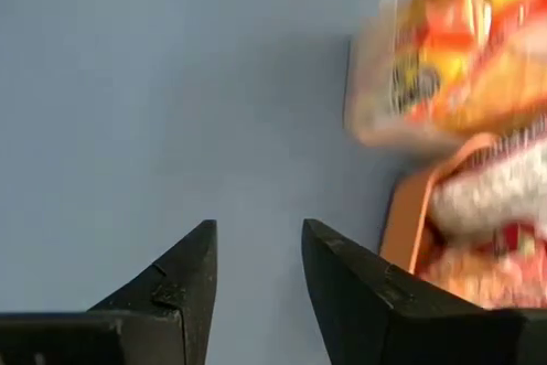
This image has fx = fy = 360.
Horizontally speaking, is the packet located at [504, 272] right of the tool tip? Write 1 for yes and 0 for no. 1
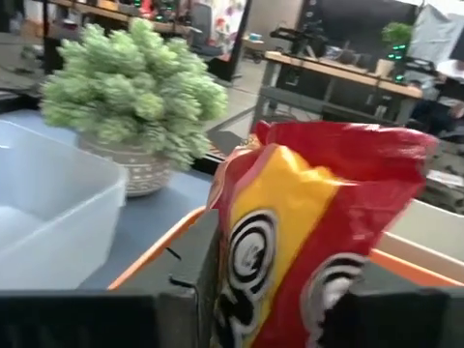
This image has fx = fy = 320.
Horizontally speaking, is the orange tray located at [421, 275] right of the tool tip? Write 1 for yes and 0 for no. 1
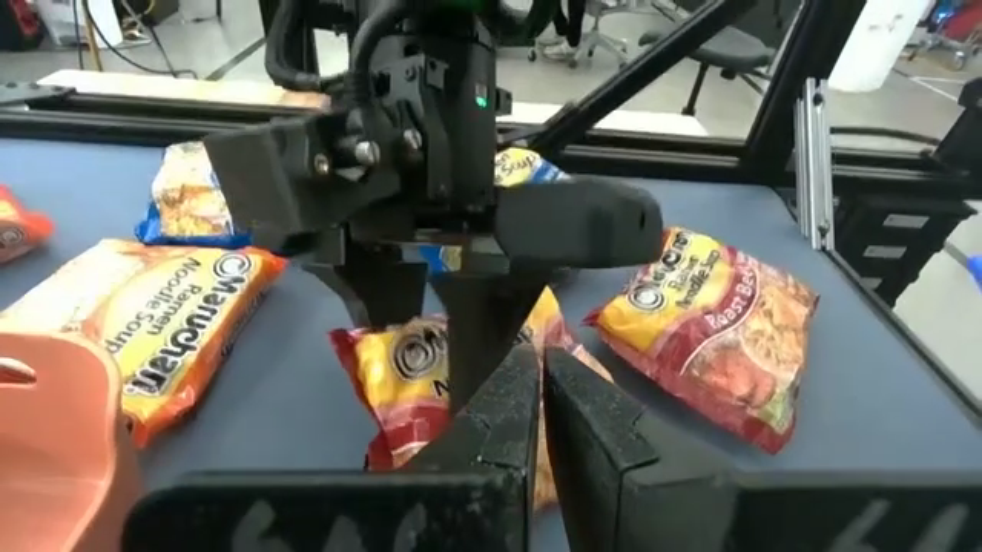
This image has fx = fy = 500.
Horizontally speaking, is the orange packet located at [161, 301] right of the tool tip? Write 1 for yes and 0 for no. 0
